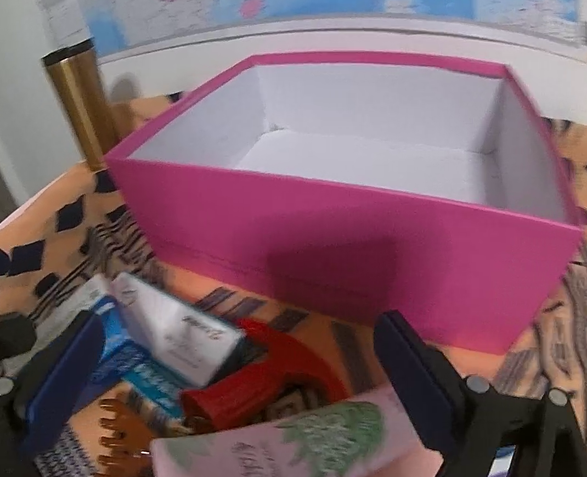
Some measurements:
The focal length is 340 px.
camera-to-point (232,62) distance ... 420 millimeters
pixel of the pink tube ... (278,464)
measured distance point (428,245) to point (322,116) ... 276 millimeters
